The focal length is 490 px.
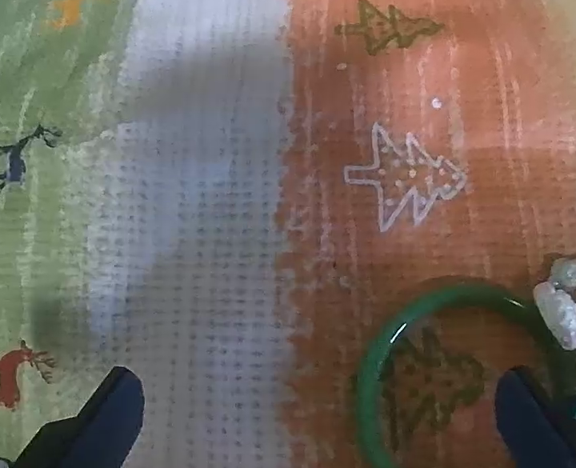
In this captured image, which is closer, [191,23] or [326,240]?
[326,240]

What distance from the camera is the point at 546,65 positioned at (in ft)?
0.56

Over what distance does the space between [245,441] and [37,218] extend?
0.10m

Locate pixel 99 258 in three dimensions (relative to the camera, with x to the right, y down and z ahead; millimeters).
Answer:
(-62, 8, 154)

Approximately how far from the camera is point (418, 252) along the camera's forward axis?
151mm

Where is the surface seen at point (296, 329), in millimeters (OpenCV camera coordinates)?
(2, 28, 145)

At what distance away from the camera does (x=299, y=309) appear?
0.15 m

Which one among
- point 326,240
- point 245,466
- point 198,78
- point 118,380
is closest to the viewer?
point 118,380

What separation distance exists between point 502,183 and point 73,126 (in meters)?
0.16

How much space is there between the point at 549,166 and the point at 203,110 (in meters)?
0.12

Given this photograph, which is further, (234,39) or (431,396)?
(234,39)

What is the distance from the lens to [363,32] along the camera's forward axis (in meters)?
0.18

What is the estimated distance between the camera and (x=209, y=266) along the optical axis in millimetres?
152

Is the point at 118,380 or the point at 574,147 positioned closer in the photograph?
the point at 118,380

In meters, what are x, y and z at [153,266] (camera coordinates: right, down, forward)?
(-0.043, 0.010, 0.153)

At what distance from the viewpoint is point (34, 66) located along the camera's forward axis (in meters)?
0.18

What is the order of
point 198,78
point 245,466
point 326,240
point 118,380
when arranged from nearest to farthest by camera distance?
1. point 118,380
2. point 245,466
3. point 326,240
4. point 198,78

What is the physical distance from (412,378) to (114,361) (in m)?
0.09

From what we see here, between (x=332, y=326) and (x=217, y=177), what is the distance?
0.201ft

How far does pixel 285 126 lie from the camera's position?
0.17 meters

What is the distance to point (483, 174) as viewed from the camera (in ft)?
0.52

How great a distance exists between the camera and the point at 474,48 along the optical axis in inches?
6.86

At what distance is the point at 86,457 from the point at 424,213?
0.399 feet
